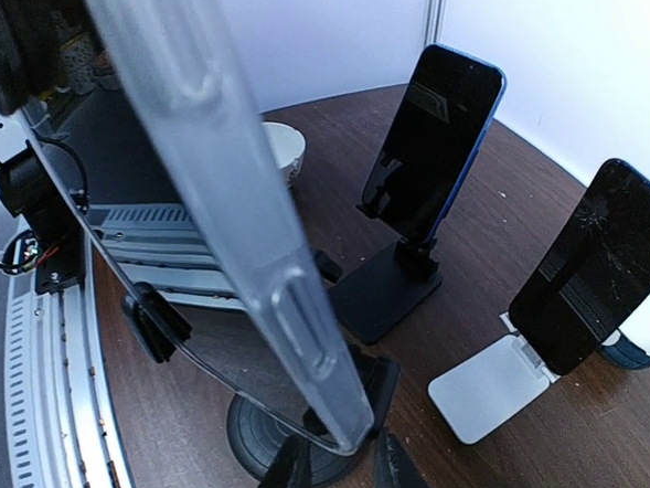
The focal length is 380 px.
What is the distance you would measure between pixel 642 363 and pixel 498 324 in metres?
0.16

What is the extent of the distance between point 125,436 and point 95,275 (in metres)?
0.20

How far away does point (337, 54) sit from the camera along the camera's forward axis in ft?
2.24

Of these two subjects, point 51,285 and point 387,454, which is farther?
point 51,285

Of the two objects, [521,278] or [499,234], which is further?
[499,234]

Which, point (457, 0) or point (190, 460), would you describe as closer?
point (190, 460)

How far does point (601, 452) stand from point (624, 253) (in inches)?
8.38

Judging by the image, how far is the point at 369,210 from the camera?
30.7cm

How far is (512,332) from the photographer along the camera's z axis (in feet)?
1.07

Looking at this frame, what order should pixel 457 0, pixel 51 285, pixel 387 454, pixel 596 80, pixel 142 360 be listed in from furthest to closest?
pixel 457 0, pixel 596 80, pixel 51 285, pixel 142 360, pixel 387 454

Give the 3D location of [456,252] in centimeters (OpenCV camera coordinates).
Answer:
(14.8, 0.9, 40.6)

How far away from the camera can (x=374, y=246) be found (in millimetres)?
410

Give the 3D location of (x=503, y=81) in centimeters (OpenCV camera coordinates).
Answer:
(11.8, -10.9, 21.4)

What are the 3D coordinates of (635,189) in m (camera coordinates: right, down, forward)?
(0.172, -0.031, 0.157)

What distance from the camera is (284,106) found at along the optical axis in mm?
643

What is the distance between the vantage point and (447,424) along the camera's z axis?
274 mm

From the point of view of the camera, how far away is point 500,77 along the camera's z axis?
21.4 centimetres

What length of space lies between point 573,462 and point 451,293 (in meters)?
0.21

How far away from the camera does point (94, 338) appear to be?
32.3cm

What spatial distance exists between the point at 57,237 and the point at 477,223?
0.53 m

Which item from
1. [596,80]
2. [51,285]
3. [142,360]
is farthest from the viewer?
[596,80]

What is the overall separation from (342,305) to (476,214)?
22.3 cm

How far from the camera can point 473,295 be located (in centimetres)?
36.5
